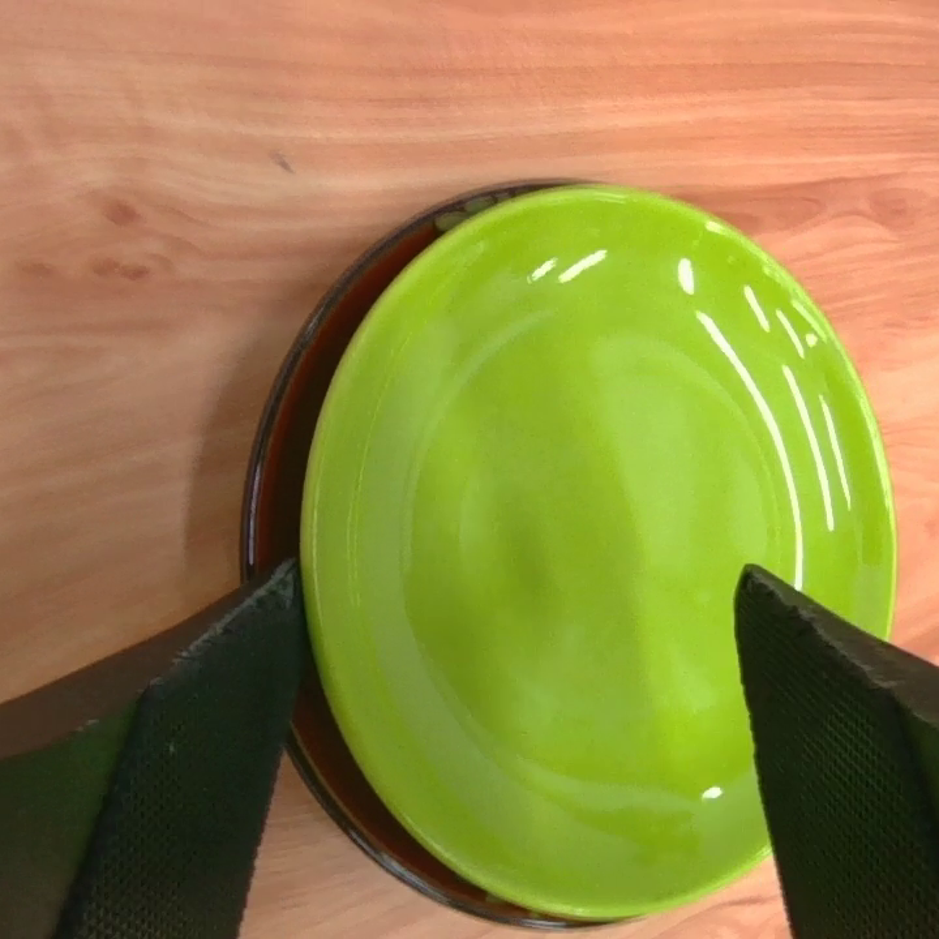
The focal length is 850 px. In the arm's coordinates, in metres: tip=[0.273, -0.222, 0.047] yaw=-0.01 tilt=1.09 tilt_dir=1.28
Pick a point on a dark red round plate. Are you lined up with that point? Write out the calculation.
Dark red round plate: pixel (270, 489)
Where the gripper would land, going straight down: (467, 587)
Gap right in the picture ≈ -0.039 m
Gap up in the picture ≈ 0.017 m
Picture right, in the arm's axes = (cos(yaw), sin(yaw)) = (cos(-0.01), sin(-0.01)) = (1.000, -0.010)
Picture up, in the arm's axes = (-sin(yaw), cos(yaw)) = (0.010, 1.000)
Move = gap right × picture right + gap up × picture up = -0.039 × (1.000, -0.010) + 0.017 × (0.010, 1.000) = (-0.039, 0.017) m
Goal = tip + move = (0.273, -0.222) + (-0.039, 0.017) = (0.234, -0.205) m
Distance to move = √((-0.039)² + 0.017²) = 0.043 m
Lined up (within 0.02 m)? 0.043 ≥ 0.02, so no
